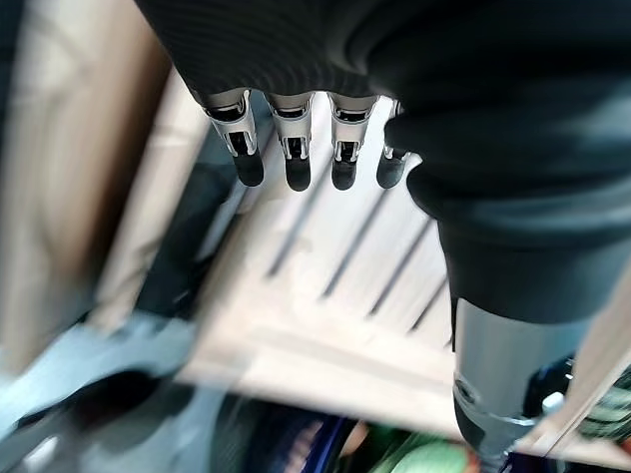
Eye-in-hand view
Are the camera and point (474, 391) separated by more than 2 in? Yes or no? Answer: Yes.
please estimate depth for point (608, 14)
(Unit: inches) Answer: 1.3
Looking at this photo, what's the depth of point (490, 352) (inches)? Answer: 2.5
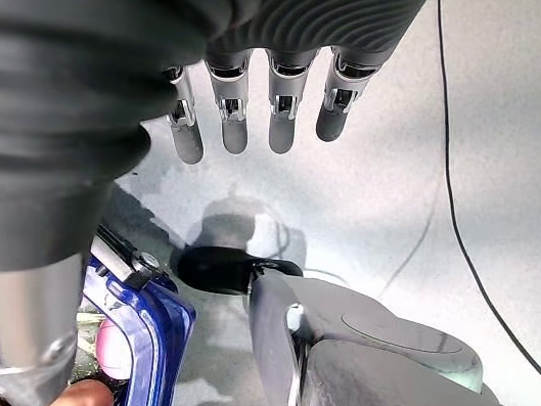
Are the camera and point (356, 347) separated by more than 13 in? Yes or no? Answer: No.
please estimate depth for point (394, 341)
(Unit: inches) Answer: 6.8
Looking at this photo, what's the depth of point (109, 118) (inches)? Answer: 1.9
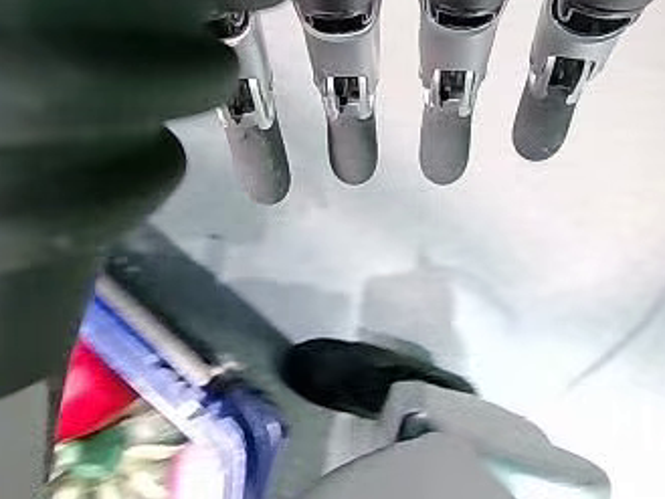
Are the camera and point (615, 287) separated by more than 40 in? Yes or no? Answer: No.
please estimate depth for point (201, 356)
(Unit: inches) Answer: 12.4
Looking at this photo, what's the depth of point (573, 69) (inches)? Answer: 6.1
